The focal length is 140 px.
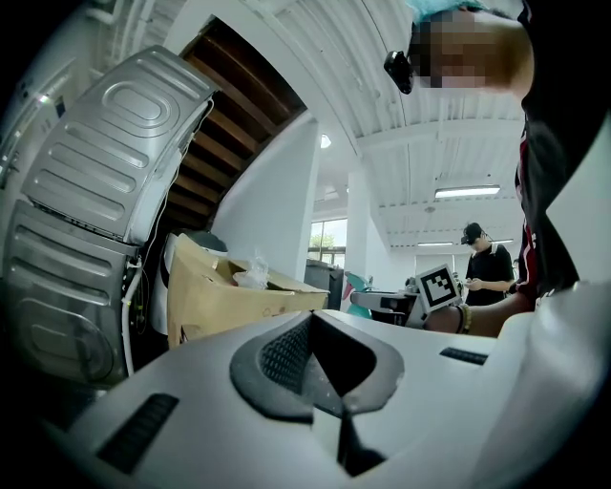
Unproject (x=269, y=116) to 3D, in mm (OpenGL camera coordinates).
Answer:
(-406, 1353, -1230)

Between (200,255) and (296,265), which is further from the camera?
(296,265)

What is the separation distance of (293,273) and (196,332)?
65.8cm

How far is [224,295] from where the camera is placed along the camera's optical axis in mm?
314

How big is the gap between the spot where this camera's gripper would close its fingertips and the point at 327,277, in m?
1.396

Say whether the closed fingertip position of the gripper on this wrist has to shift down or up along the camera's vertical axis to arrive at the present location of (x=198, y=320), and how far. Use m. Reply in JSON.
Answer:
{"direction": "down", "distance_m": 0.136}

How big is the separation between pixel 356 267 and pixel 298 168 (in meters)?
1.164

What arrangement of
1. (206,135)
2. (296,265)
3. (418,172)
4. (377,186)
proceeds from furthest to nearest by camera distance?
(377,186), (418,172), (206,135), (296,265)

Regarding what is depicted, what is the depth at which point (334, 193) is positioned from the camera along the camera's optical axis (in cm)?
267.8

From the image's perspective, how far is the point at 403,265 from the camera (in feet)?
16.440

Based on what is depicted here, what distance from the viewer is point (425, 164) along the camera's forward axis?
65.65 inches

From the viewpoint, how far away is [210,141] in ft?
3.822

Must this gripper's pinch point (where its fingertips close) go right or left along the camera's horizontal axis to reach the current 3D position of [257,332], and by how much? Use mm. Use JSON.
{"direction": "left", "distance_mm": 37}

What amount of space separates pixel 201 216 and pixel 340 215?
262.9 centimetres

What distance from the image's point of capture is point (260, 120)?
1173 mm

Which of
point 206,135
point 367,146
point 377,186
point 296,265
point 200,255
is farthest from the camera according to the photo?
point 377,186

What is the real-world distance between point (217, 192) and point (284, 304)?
6.105 ft

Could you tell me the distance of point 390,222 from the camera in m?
3.707

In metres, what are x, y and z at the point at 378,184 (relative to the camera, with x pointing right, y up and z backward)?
(1.332, 1.091, -2.442)

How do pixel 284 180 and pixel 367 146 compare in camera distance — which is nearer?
pixel 284 180

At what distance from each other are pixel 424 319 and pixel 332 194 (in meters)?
2.746

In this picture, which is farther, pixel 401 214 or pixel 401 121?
pixel 401 214

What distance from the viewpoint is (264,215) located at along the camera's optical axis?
122.8 cm

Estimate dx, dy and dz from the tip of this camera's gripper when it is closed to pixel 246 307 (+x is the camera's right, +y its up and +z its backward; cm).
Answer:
(-17.3, -12.2, -24.7)

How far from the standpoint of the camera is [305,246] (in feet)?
3.117

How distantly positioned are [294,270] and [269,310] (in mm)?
464

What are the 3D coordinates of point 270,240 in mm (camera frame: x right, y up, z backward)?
(-282, 20, -1083)
